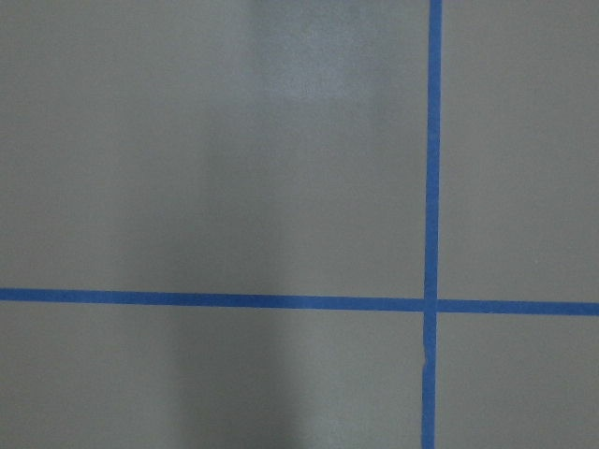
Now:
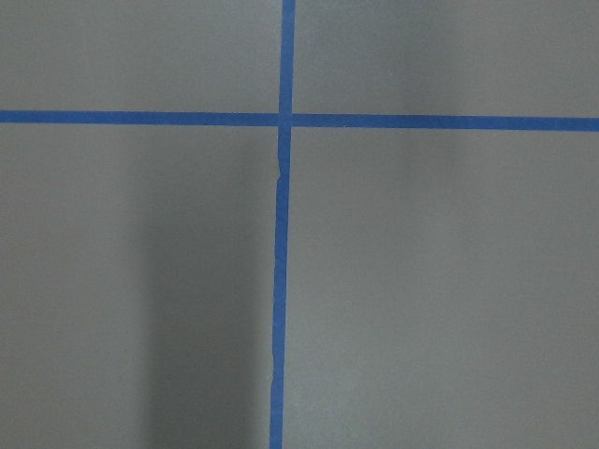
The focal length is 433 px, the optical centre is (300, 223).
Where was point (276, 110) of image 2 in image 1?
[422, 296]
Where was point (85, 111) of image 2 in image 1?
[223, 293]
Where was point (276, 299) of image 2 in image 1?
out of view
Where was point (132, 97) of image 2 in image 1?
[272, 279]
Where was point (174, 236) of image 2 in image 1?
[314, 422]
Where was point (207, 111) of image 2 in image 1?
[349, 294]
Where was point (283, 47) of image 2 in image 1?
[426, 232]
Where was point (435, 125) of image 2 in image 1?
[579, 311]
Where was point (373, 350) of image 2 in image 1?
out of view
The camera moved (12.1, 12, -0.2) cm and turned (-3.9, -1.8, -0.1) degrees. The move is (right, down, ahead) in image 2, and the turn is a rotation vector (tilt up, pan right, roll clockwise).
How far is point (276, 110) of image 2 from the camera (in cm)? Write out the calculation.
In image 1: (422, 296)
Lens distortion: small
With the camera's turn undone = (422, 296) rotated by (3.9, 1.8, 0.1) degrees = (436, 267)
Disparity in x = 436 - 276 = 160 px
Pixels from centre = 436 - 300 = 136 px
Depth = (focal length * move right - pixels from centre * move ahead) / disparity = (433 * 12.1 - 136 * (-0.2)) / 160 = (5239.3 - (-27.2)) / 160 = 5266.5 / 160 = 32.9 cm
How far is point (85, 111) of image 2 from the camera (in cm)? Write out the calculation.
In image 1: (223, 293)
Lens distortion: small
With the camera's turn undone = (223, 293) rotated by (3.9, 1.8, 0.1) degrees = (237, 263)
Disparity in x = 237 - 85 = 152 px
Pixels from centre = 237 - 300 = -63 px
Depth = (focal length * move right - pixels from centre * move ahead) / disparity = (433 * 12.1 - (-63) * (-0.2)) / 152 = (5239.3 - 12.6) / 152 = 5226.7 / 152 = 34.4 cm
